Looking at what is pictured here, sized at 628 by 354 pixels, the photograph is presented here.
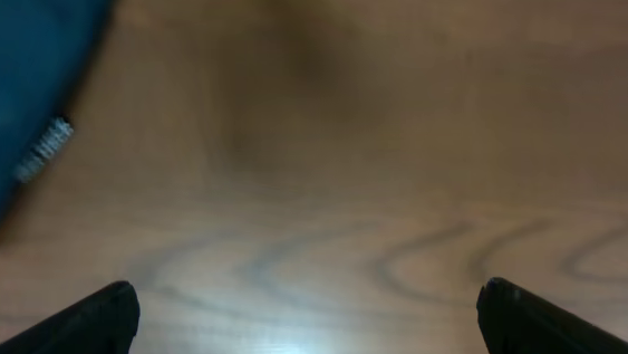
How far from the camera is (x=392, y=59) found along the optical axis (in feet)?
1.174

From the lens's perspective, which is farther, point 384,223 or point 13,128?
point 384,223

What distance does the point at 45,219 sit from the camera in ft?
0.968

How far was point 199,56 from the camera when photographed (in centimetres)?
33.1

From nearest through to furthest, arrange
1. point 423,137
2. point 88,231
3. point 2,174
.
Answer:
1. point 2,174
2. point 88,231
3. point 423,137

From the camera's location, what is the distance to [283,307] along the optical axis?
31.5 centimetres

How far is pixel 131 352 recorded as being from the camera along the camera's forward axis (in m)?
0.293

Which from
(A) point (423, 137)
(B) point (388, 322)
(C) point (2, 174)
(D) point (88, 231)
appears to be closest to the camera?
(C) point (2, 174)

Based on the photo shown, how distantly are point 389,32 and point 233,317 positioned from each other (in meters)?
0.305

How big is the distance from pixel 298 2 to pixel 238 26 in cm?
6.4

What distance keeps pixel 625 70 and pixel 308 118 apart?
1.174 ft

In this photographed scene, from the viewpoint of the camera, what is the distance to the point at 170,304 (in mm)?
302

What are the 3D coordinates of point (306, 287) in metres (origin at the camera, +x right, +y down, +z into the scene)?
(-0.007, 0.097, 0.320)

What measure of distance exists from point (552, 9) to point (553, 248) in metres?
0.258

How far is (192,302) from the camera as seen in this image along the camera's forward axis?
0.304m

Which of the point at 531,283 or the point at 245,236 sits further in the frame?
the point at 531,283

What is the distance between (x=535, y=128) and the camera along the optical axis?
372 mm

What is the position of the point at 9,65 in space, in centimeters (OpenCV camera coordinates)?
(-22.6, -8.3, 26.2)

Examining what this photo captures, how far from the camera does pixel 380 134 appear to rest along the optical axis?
1.138ft

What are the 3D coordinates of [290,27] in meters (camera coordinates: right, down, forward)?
(-0.023, -0.145, 0.347)

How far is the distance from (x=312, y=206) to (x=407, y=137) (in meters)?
0.113

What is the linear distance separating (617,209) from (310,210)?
12.56 inches

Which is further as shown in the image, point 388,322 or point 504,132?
point 504,132
